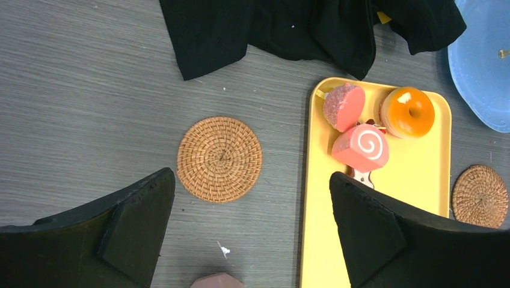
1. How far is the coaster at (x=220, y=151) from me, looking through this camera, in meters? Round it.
0.30 meters.
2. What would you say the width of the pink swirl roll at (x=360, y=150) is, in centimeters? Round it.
6 centimeters.
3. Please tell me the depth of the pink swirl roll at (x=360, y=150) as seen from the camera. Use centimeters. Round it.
29 centimeters.
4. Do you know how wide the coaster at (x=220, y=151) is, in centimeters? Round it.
10 centimeters.
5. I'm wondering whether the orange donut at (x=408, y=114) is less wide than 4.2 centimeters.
Nope.
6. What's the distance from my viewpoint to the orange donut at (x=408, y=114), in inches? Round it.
13 inches.
